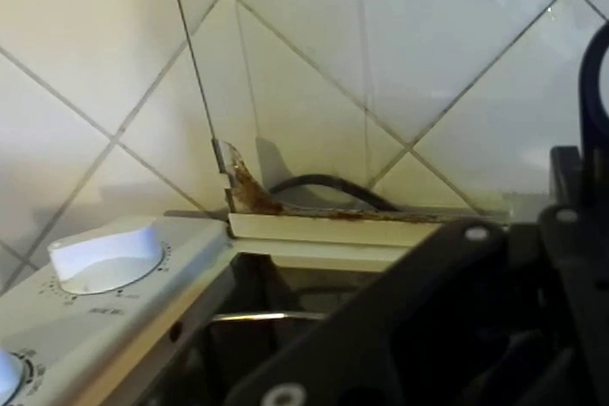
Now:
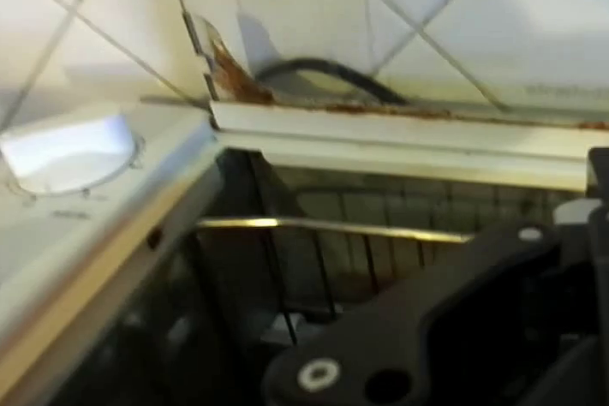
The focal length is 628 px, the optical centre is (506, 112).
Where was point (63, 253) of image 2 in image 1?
[100, 343]
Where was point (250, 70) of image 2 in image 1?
[265, 185]
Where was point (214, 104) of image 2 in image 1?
[231, 216]
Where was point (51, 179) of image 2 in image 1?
[90, 281]
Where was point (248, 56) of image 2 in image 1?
[263, 174]
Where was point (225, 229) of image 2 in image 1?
[236, 322]
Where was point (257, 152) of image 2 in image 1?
[266, 256]
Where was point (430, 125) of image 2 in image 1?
[418, 229]
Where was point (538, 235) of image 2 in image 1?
on the gripper
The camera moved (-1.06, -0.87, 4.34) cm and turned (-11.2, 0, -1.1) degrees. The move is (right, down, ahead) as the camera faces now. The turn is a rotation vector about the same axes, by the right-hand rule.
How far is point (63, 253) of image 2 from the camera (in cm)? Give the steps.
Match in image 1: (100, 343)
Lens distortion: small
Corrected for the turn = (100, 343) rotated by (11.2, 0, 1.1) degrees = (117, 204)
Disparity in x = 117 - 63 = 54 px
Pixels from centre = 117 - 506 = -389 px
Depth = (focal length × move right - pixels from centre × move ahead) / disparity = (628 × (-1.06) - (-389) × 4.34) / 54 = (-665.68 - (-1688.26)) / 54 = 1022.58 / 54 = 18.9 cm
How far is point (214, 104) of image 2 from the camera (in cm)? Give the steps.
Match in image 1: (231, 216)
Lens distortion: small
Corrected for the turn = (231, 216) rotated by (11.2, 0, 1.1) degrees = (234, 87)
Disparity in x = 234 - 214 = 20 px
Pixels from centre = 234 - 506 = -272 px
Depth = (focal length × move right - pixels from centre × move ahead) / disparity = (628 × (-1.06) - (-272) × 4.34) / 20 = (-665.68 - (-1180.48)) / 20 = 514.8 / 20 = 25.7 cm
